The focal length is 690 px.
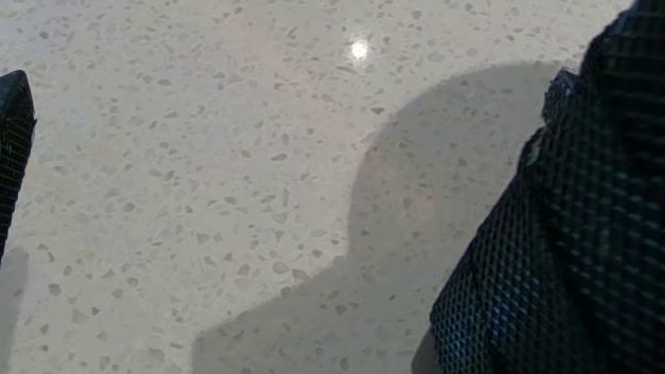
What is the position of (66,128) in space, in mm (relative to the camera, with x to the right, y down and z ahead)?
(-90, -19, 222)

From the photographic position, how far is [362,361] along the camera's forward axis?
186 millimetres

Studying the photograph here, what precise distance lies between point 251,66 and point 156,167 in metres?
0.050

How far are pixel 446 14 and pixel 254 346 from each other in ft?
0.440

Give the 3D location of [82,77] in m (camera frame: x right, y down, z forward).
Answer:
(-0.089, -0.039, 0.232)

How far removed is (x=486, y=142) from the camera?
0.220m

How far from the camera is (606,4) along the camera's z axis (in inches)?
9.82

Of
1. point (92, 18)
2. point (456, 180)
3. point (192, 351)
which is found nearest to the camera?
point (192, 351)

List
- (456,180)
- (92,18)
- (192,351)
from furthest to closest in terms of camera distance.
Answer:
1. (92,18)
2. (456,180)
3. (192,351)

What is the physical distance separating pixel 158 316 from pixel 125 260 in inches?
0.81

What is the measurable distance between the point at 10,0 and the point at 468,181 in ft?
0.613

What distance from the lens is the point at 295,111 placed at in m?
0.226

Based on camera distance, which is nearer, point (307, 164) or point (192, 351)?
point (192, 351)

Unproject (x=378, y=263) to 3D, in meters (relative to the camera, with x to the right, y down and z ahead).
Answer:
(0.012, 0.021, 0.200)

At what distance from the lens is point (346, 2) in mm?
248

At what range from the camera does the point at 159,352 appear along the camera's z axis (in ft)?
0.607

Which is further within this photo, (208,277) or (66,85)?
(66,85)

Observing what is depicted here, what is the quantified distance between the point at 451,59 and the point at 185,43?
0.305 ft

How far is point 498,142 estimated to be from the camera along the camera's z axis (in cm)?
22.0

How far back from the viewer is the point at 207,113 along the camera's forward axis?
22.5 centimetres

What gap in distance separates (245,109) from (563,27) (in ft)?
0.371

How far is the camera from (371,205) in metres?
0.209
